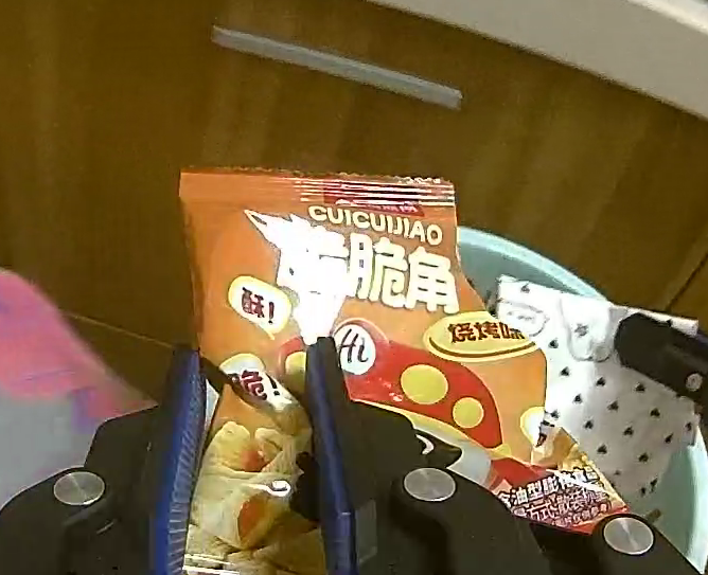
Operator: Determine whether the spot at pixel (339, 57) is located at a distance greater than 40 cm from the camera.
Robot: no
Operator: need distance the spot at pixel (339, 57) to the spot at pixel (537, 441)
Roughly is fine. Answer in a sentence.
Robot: The real-world distance between the spot at pixel (339, 57) and the spot at pixel (537, 441) is approximately 27 cm.
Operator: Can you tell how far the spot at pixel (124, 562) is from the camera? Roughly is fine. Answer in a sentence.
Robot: The camera sees the spot at pixel (124, 562) at a depth of 7 cm.
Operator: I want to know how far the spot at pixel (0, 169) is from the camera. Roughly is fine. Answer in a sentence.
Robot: The spot at pixel (0, 169) has a depth from the camera of 43 cm.
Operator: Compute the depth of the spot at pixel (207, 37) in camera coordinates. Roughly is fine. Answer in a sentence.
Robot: By my estimate, the spot at pixel (207, 37) is 35 cm from the camera.
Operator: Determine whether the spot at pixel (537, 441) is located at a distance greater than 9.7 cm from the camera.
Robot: yes
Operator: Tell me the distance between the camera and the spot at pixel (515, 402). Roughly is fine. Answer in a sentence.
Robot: The spot at pixel (515, 402) has a depth from the camera of 14 cm.
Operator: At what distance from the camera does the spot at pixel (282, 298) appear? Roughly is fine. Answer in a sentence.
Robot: The depth at the spot at pixel (282, 298) is 14 cm.
